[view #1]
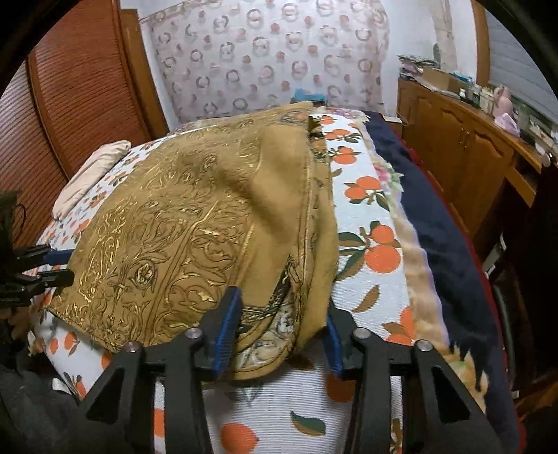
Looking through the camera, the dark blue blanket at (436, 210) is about 53.1 centimetres away.
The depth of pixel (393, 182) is 63.2 centimetres.
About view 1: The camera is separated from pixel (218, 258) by 13.7 centimetres.
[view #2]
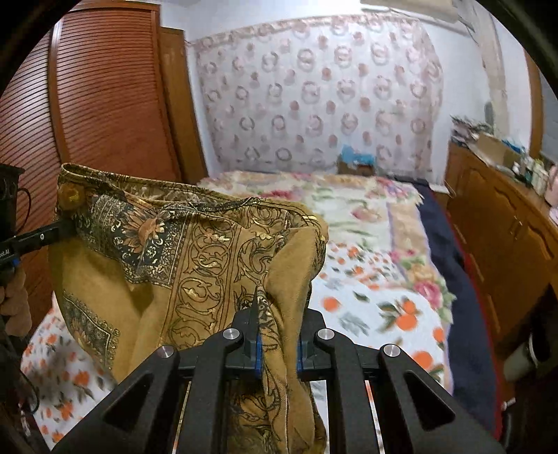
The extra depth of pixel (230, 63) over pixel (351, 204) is 46.4 centimetres.
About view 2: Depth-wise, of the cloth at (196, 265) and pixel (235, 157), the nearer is the cloth at (196, 265).
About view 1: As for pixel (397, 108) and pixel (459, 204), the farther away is pixel (397, 108).
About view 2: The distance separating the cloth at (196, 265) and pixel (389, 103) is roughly 187.1 centimetres.
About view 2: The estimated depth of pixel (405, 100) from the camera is 124.0 centimetres.
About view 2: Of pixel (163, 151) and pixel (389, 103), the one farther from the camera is pixel (389, 103).
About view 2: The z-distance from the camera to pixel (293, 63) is 135.6 centimetres.
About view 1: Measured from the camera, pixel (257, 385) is 9.2 centimetres away.
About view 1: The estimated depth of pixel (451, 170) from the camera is 97.1 centimetres.
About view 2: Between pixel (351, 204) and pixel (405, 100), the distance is 117.5 centimetres.
